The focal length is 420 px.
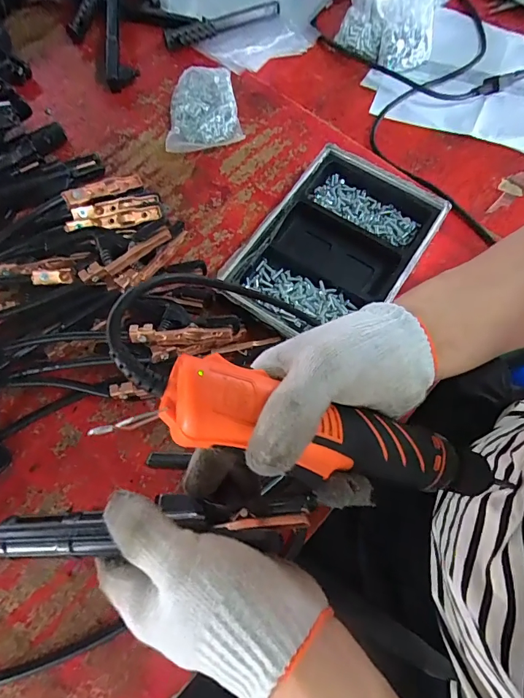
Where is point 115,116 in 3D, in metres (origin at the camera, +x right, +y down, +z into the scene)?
(-0.188, -0.298, 0.538)

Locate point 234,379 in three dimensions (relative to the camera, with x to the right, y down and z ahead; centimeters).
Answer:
(-1.4, 1.6, 22.2)

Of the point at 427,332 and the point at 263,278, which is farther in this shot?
the point at 263,278

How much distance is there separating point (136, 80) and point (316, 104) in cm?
23.6

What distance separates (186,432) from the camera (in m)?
0.209

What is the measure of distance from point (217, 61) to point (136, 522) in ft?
1.884

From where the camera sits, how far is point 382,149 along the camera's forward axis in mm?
530

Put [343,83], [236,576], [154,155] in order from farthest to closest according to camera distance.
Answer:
[343,83] > [154,155] > [236,576]

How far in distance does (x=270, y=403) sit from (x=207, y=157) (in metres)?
0.402

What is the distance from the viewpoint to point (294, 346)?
0.253m

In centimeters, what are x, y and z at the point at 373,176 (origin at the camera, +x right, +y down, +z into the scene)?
(12.5, -19.2, 46.9)

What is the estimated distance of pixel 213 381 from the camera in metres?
0.215

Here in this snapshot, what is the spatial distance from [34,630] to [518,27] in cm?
91.6

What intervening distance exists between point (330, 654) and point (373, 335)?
162 mm

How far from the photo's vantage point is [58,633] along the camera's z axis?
0.344 meters

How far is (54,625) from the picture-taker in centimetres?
34.7

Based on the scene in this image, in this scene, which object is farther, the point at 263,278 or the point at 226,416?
the point at 263,278

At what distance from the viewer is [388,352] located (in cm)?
23.2

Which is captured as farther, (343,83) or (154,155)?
(343,83)

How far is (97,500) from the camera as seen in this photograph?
38.3 centimetres

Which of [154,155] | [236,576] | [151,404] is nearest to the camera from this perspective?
[236,576]

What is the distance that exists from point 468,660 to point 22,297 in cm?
53.3

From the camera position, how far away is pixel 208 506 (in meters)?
0.254
